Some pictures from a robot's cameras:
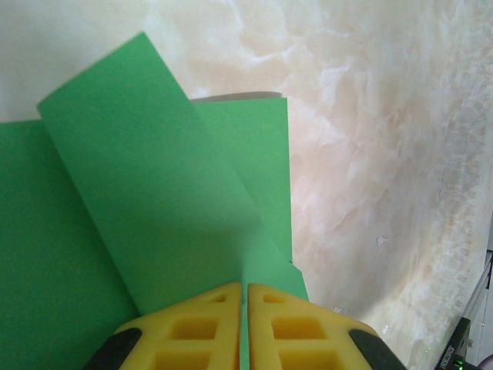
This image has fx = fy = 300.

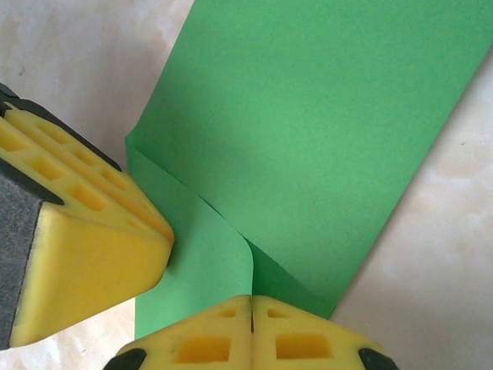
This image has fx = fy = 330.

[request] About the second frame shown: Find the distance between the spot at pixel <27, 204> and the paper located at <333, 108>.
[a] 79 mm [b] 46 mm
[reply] a
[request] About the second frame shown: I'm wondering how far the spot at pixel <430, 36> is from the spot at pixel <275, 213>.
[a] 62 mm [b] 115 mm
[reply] a
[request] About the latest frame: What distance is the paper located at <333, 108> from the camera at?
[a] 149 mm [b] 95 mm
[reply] b
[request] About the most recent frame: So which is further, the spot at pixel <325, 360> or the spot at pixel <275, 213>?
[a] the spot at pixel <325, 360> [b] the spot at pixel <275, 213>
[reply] b
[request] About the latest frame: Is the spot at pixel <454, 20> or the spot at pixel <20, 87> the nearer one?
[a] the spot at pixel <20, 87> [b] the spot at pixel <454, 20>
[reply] b
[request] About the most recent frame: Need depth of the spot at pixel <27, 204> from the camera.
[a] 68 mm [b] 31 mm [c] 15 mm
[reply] a
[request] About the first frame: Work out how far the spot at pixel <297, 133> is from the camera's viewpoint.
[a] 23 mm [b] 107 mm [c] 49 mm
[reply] b
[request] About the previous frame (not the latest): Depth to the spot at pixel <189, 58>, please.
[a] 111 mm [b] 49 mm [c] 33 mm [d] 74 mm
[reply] d
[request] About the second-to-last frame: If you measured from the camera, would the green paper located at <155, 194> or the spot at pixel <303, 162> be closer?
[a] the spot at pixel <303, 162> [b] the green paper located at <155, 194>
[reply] b
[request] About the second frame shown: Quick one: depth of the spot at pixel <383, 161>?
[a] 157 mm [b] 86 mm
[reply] b
